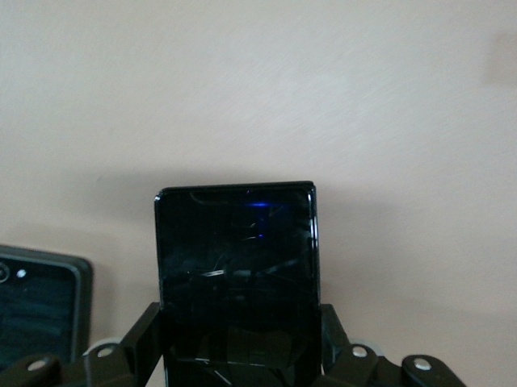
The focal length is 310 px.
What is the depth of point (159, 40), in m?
0.181
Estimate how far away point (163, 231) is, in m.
0.143
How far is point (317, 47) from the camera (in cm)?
17.8
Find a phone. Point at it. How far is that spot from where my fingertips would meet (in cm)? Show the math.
Where the fingertips would meet: at (241, 315), depth ~ 16.4 cm
Phone: at (239, 262), depth ~ 13.9 cm
Forward = object depth - fingertip depth = 13.9 - 16.4 = -2.5 cm
Right of the fingertips ~ 0.1 cm
Down from the fingertips ~ -3.3 cm
Straight-line distance = sqrt(forward**2 + right**2 + down**2) = sqrt((-2.5)**2 + 0.1**2 + (-3.3)**2) = 4.1 cm
